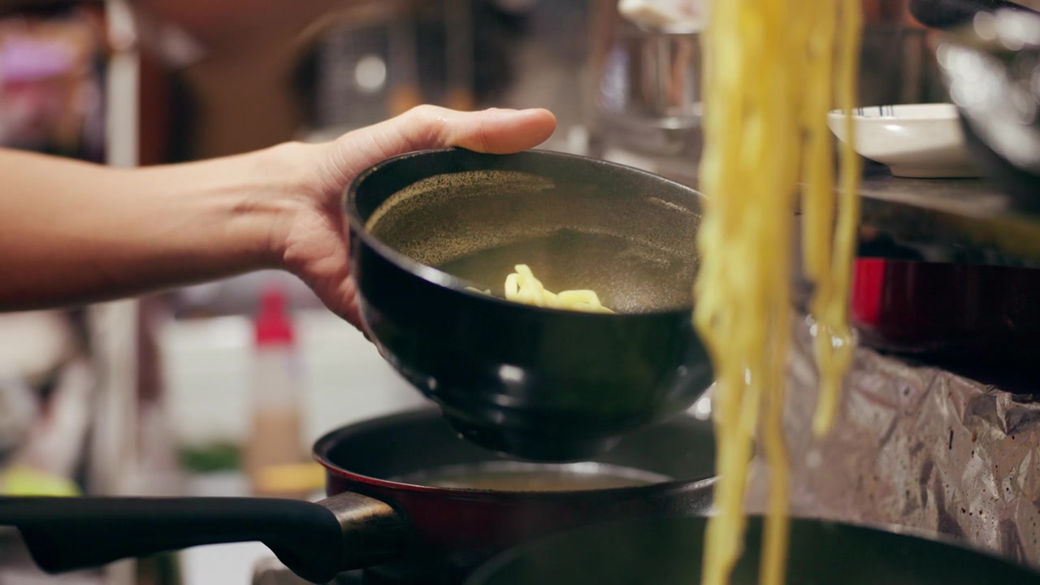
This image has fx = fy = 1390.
<question>The black ceramic bowl located at [521, 343] — how wide is it in reality?
1. 8.1 centimetres
2. 16.7 centimetres
3. 1.9 centimetres
4. 3.9 centimetres</question>
<answer>2. 16.7 centimetres</answer>
<question>Given the black ceramic bowl located at [521, 343] and the plastic bottle located at [275, 392], return the one closer to the camera.
1. the black ceramic bowl
2. the plastic bottle</question>
<answer>1. the black ceramic bowl</answer>
